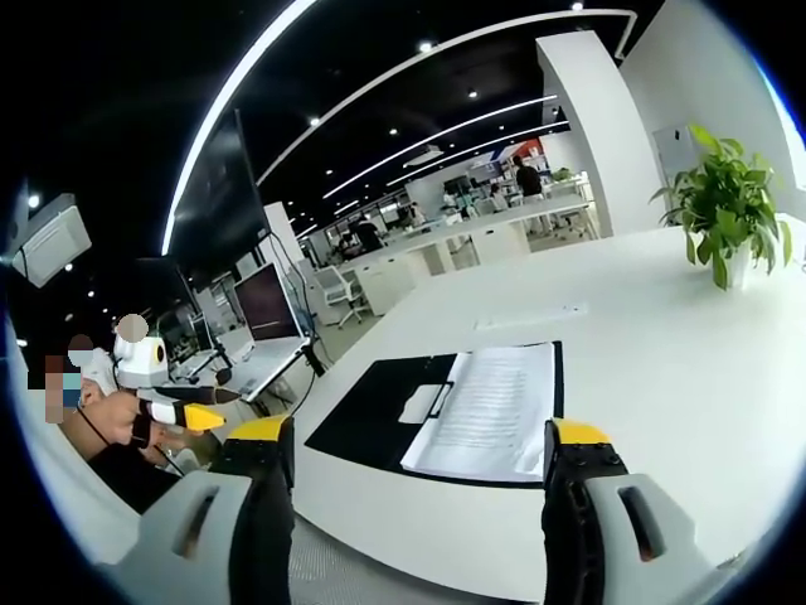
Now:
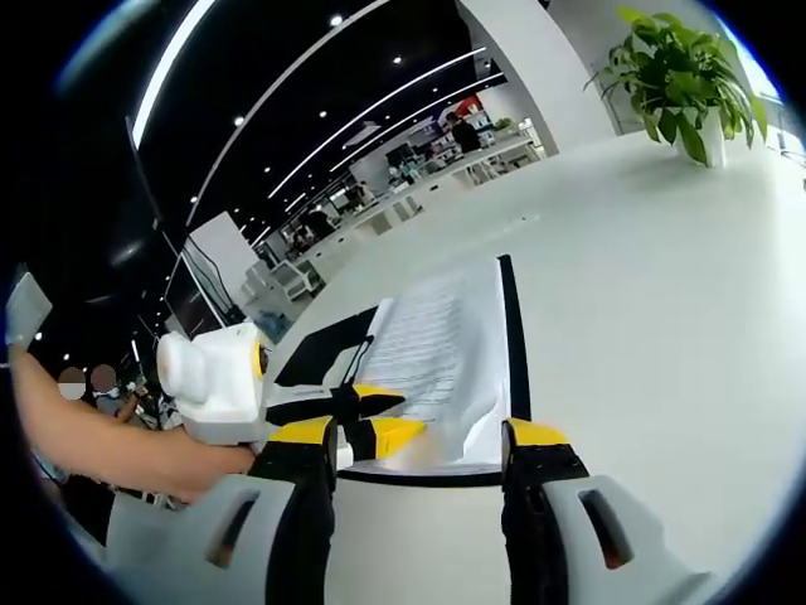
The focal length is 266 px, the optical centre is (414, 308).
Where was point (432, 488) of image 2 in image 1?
[500, 489]
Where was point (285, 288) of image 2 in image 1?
[325, 291]
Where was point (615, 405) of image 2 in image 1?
hidden
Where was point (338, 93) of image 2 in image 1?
[411, 115]
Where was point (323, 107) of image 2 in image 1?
[394, 126]
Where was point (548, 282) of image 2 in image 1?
[584, 373]
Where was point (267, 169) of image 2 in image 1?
[329, 171]
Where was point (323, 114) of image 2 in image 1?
[393, 131]
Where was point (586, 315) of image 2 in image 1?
[603, 402]
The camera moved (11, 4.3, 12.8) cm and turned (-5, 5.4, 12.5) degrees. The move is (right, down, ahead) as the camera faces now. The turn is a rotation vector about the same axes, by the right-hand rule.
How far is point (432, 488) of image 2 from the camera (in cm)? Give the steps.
Match in image 1: (500, 489)
Lens distortion: too large to triangulate
Depth by eye ≈ 16.0 cm
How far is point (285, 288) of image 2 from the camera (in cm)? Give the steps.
Match in image 1: (325, 291)
Lens distortion: too large to triangulate
Depth by eye ≈ 323.8 cm
